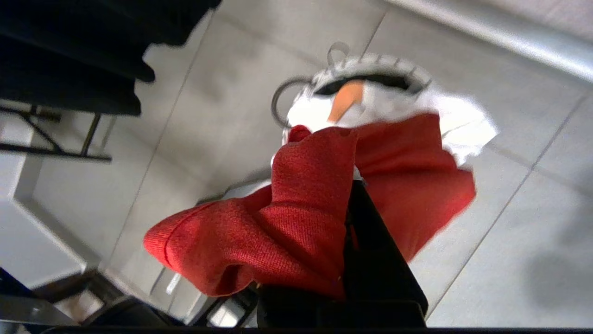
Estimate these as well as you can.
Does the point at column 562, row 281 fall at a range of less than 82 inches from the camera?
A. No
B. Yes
B.

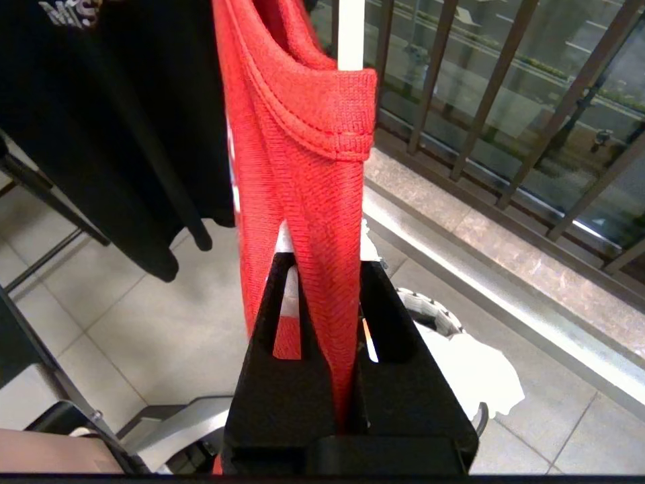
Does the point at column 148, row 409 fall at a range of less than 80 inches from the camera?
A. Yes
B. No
A.

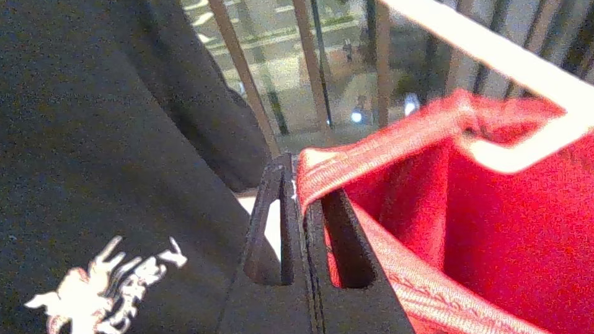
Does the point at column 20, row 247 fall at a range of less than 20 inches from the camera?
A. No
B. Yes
B.

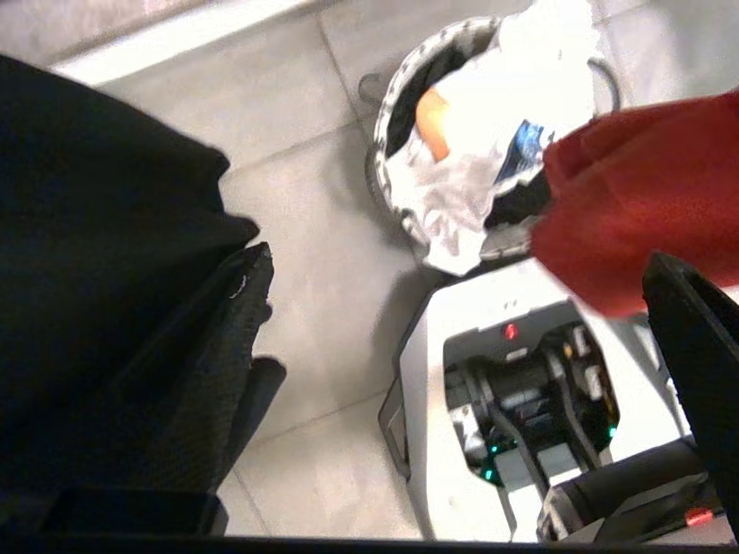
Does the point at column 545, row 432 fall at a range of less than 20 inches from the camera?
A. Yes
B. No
B.

